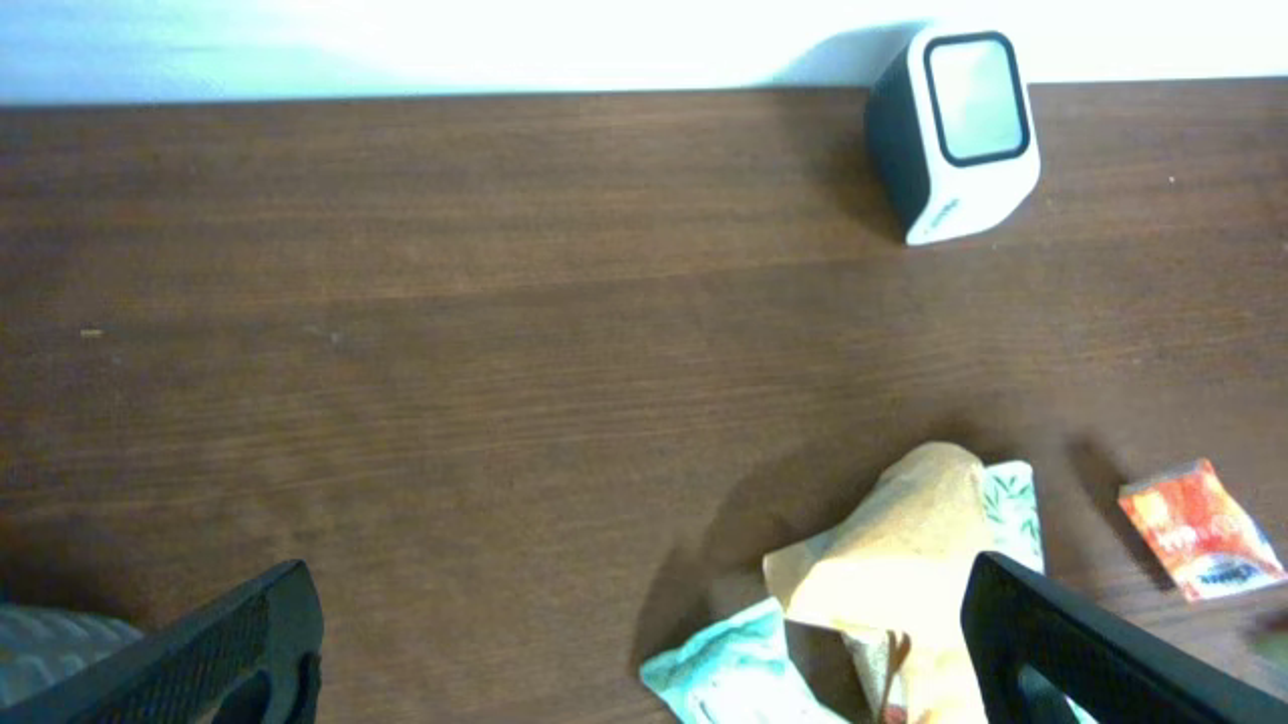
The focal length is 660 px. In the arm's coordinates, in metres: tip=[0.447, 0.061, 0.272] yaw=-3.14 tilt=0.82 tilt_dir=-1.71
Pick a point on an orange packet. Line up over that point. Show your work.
Orange packet: at (1204, 539)
Spot straight below the gripper: (563, 600)
Offset right in the image ≈ 0.375 m
Offset up in the image ≈ 0.036 m
Image right, in the arm's axes = (cos(yaw), sin(yaw)) = (cos(-3.14), sin(-3.14)) = (-1.000, -0.002)
Image up, in the arm's axes = (-sin(yaw), cos(yaw)) = (0.002, -1.000)
Move = offset right × image right + offset up × image up = 0.375 × (-1.000, -0.002) + 0.036 × (0.002, -1.000) = (-0.375, -0.037) m
New position = tip + move = (0.447, 0.061) + (-0.375, -0.037) = (0.072, 0.024) m
Distance to move = √((-0.375)² + (-0.037)²) = 0.377 m
Lined up before moving (within 0.02 m)? 0.377 ≥ 0.02, so no
